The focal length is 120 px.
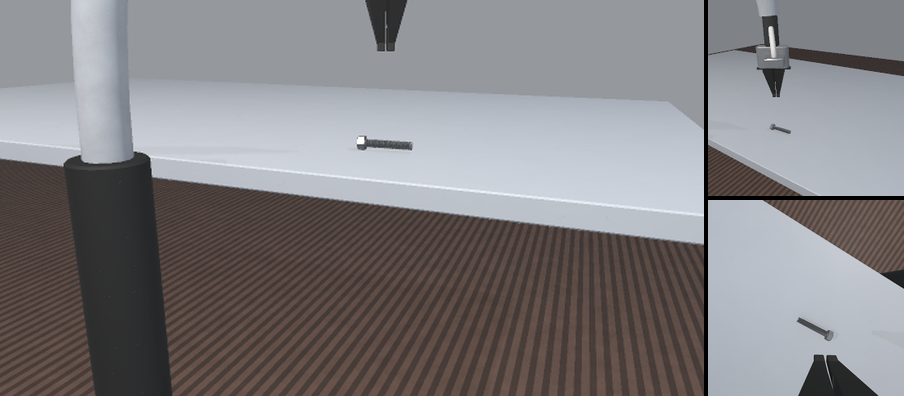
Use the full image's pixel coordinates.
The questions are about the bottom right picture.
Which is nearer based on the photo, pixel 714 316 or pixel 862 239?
pixel 714 316

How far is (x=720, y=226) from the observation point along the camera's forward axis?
240mm

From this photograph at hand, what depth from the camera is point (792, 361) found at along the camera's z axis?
0.266 meters

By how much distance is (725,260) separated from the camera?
0.247m

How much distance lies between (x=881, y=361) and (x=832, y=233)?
0.885m

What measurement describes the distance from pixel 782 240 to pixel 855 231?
2.813ft

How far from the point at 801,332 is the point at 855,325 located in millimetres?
114

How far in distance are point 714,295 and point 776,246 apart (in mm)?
168

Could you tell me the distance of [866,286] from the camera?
0.801ft

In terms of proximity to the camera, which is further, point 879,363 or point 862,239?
point 862,239

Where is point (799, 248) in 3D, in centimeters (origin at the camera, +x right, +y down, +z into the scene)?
(-1.3, -9.8, 24.0)

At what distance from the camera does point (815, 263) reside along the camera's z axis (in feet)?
0.796

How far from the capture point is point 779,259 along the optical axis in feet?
0.800

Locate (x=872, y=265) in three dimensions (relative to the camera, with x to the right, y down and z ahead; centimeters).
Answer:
(49.5, -23.9, 91.9)

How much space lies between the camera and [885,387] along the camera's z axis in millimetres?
265

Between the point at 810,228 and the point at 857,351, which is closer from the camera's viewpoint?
the point at 857,351

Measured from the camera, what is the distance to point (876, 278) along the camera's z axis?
242mm
